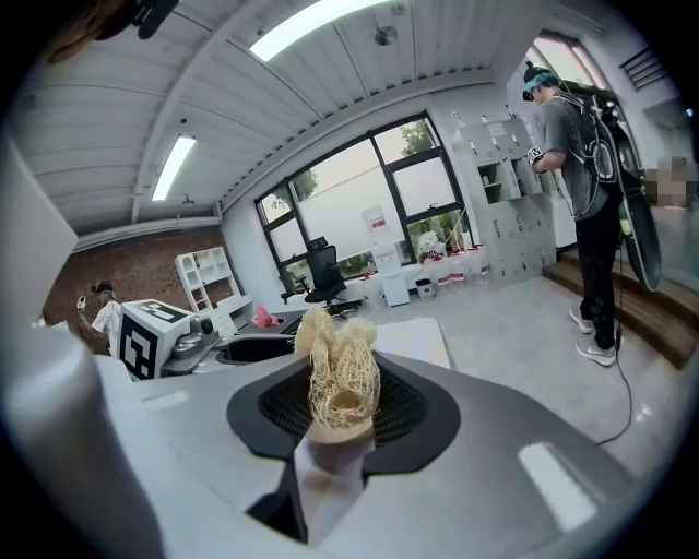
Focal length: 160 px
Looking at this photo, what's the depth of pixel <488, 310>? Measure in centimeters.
About 131.3 cm.
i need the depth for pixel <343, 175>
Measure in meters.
About 2.500 m.
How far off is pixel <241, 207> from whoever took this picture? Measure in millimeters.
About 3010 mm.
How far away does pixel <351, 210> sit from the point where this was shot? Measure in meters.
About 2.619 m.
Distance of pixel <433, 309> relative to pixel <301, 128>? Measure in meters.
About 3.118 m.
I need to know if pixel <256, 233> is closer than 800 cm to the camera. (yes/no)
Yes.
